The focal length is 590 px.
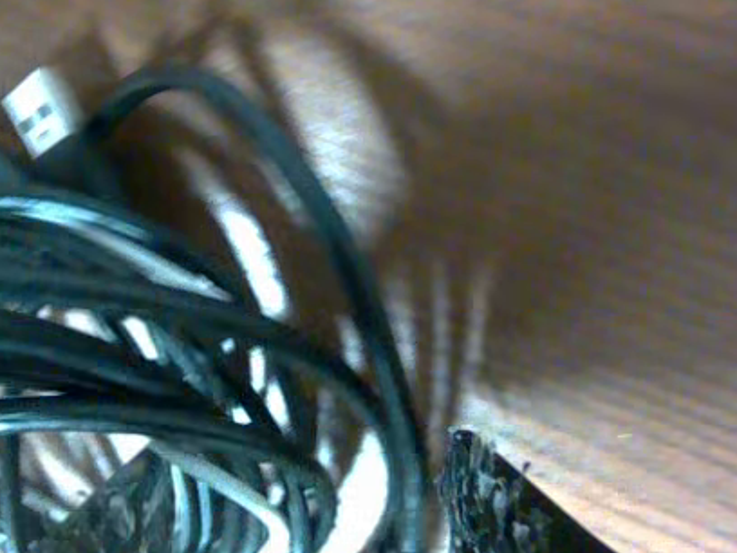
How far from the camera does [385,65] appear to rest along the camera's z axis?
3.82 inches

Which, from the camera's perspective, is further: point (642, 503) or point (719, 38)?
point (642, 503)

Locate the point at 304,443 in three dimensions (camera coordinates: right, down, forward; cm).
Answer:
(-1.3, 3.3, 11.6)

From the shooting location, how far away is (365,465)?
11.9 cm

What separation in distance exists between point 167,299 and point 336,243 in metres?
0.03

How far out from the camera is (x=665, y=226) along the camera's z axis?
0.10 meters

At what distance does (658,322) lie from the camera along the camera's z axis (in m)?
0.10

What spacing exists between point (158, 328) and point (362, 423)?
0.151ft

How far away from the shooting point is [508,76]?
96 mm

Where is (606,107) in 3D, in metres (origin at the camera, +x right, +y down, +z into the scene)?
(0.036, -0.026, 0.095)

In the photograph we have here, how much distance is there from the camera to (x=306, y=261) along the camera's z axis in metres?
0.11

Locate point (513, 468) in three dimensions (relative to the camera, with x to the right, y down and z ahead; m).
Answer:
(0.021, 0.029, 0.091)

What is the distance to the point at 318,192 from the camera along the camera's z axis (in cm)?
10.1

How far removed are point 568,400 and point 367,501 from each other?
45 millimetres

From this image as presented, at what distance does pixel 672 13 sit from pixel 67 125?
0.326 ft

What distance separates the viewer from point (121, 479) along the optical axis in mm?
76

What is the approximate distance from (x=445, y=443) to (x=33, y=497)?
3.93 inches

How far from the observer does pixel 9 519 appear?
0.12 metres

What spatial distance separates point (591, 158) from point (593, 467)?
56 mm
